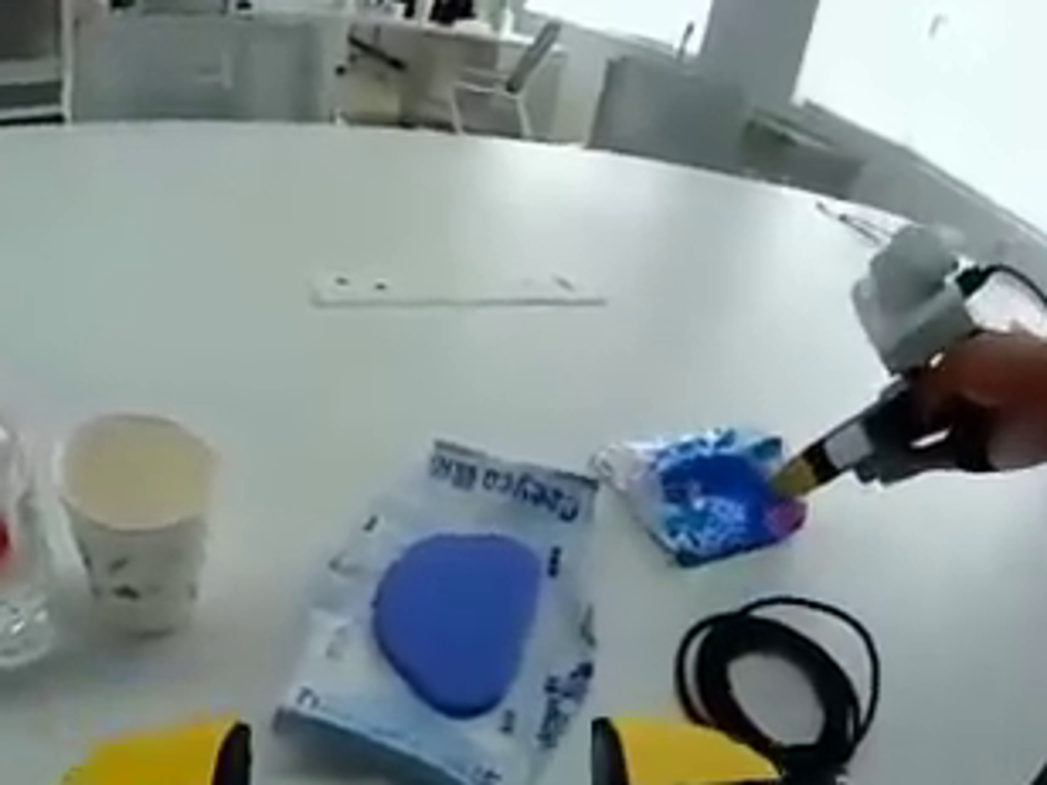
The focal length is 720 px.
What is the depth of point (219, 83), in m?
1.095
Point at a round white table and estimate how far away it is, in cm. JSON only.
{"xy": [671, 372], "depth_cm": 61.0}
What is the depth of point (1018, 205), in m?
1.820
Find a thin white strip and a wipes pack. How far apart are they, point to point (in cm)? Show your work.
Thin white strip: at (457, 290), depth ~ 65.5 cm
Wipes pack: at (453, 623), depth ~ 33.2 cm
Difference in the image plane ~ 21.5 cm
Depth difference = 65.5 - 33.2 = 32.3 cm
Total distance = sqrt(difference in the image plane**2 + depth difference**2) = sqrt(21.5**2 + 32.3**2) = 38.8 cm
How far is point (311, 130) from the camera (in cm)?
105.8
